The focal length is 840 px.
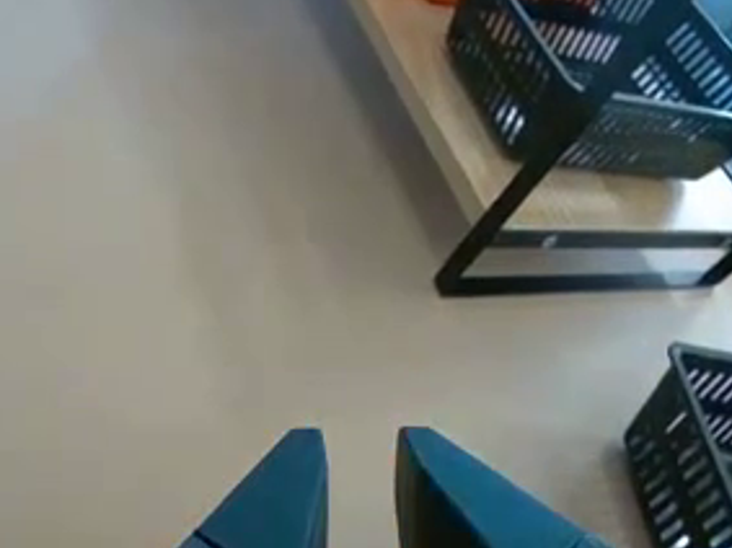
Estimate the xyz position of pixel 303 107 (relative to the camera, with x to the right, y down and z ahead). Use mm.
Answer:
(-32, -83, 432)

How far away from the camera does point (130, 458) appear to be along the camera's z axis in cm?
26.4

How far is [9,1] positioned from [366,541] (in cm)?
29.4

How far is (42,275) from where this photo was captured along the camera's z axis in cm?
29.6

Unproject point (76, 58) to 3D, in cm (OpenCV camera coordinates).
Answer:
(-13.3, -9.8, 38.4)

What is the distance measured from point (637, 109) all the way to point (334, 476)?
0.20 meters

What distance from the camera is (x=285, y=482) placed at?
8.5 cm

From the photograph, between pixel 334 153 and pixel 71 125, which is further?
pixel 334 153

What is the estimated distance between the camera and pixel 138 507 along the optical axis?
0.831 feet

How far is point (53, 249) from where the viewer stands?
306 mm

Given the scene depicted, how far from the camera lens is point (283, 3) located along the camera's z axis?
1.608ft

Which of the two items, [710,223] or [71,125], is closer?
[71,125]

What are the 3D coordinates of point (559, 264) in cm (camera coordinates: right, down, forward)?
(9.6, -0.4, 43.2)

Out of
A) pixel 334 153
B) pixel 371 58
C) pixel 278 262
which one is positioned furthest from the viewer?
pixel 371 58

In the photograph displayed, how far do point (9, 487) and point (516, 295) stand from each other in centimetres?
24.6

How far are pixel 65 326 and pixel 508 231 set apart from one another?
180mm

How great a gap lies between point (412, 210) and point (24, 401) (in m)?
0.21

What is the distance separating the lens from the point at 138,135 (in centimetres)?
36.5

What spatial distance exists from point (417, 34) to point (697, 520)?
10.19 inches

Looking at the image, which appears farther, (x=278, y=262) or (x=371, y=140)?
(x=371, y=140)

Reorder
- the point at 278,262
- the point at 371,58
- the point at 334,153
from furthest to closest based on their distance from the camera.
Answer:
the point at 371,58 > the point at 334,153 > the point at 278,262

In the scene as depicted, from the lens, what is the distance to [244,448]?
0.934 ft

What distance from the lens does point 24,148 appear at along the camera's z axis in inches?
13.08
